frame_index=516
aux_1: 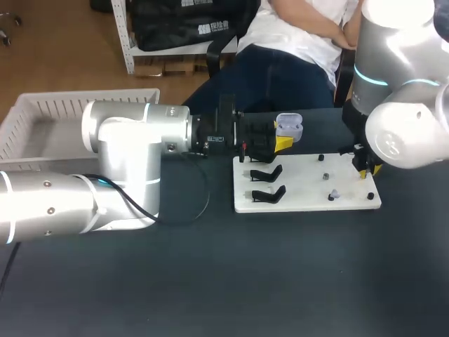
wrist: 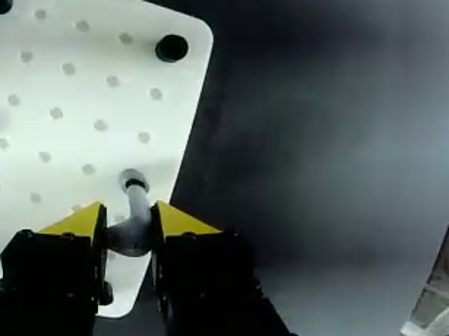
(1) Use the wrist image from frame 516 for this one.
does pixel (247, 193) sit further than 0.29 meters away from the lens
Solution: no
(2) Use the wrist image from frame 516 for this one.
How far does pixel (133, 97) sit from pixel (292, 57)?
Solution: 0.093 meters
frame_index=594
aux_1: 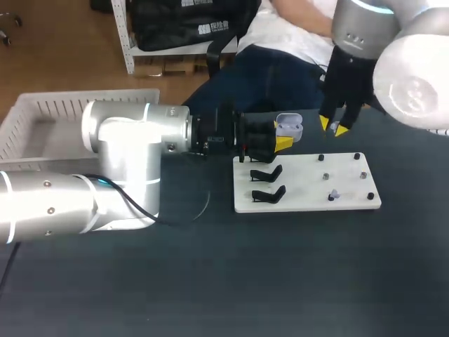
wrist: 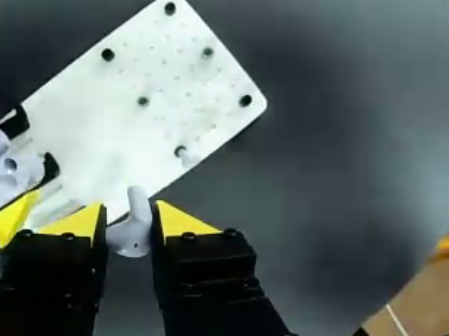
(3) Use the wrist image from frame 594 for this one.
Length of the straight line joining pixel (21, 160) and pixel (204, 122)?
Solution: 0.190 meters
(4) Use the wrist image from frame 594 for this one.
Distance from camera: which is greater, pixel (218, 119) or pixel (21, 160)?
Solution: pixel (218, 119)
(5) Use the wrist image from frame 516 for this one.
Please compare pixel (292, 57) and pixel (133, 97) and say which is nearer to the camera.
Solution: pixel (133, 97)
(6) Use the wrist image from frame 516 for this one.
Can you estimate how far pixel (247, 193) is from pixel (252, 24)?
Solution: 0.089 meters
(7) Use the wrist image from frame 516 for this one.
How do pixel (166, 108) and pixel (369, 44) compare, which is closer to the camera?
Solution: pixel (166, 108)
